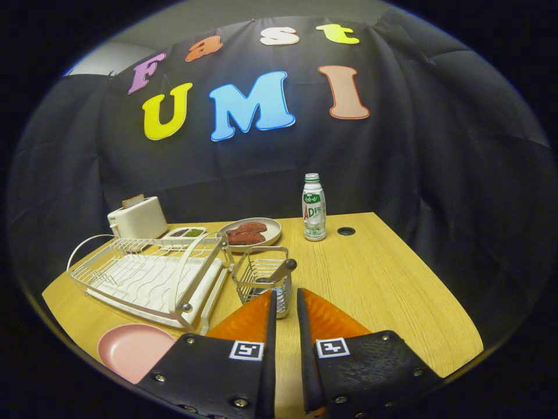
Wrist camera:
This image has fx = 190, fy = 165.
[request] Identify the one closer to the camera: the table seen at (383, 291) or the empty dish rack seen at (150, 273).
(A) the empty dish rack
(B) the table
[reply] B
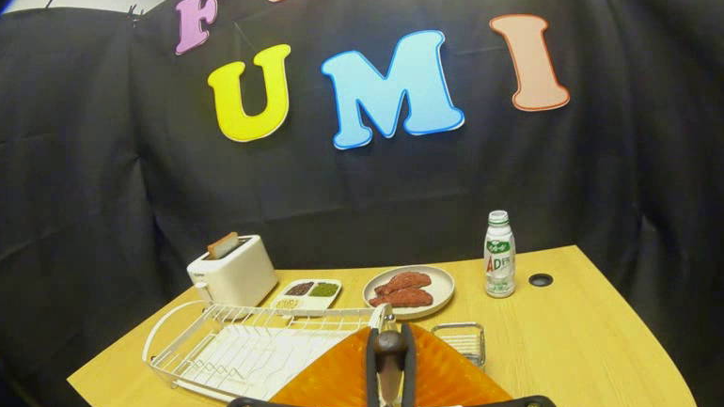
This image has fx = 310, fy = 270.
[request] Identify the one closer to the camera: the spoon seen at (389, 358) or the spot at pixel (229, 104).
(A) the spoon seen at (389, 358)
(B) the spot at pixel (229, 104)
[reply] A
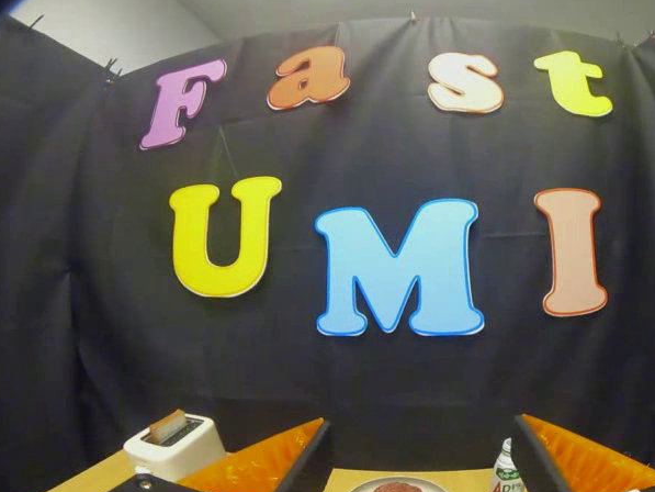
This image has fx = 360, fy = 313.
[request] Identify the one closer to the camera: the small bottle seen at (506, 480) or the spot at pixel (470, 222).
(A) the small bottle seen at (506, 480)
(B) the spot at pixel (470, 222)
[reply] A
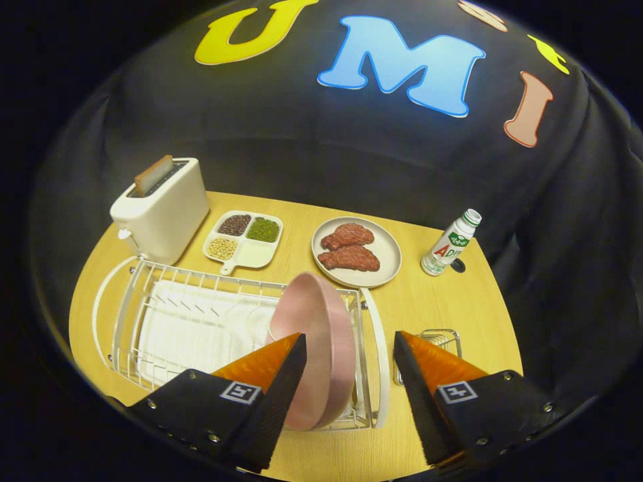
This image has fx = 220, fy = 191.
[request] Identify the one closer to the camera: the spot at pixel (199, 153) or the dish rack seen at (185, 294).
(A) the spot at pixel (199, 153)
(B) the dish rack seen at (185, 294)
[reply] B
